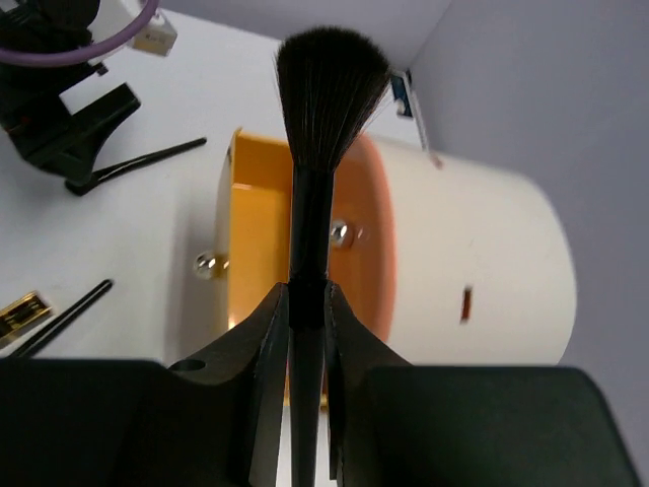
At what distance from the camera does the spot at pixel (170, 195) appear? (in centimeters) approximately 47.4 cm
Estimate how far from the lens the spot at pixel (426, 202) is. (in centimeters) approximately 26.4 cm
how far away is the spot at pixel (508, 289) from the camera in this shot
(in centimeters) approximately 26.9 cm
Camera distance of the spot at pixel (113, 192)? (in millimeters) approximately 450 mm
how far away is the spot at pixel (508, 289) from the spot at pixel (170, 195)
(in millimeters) approximately 383 mm
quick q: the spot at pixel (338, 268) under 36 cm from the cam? yes
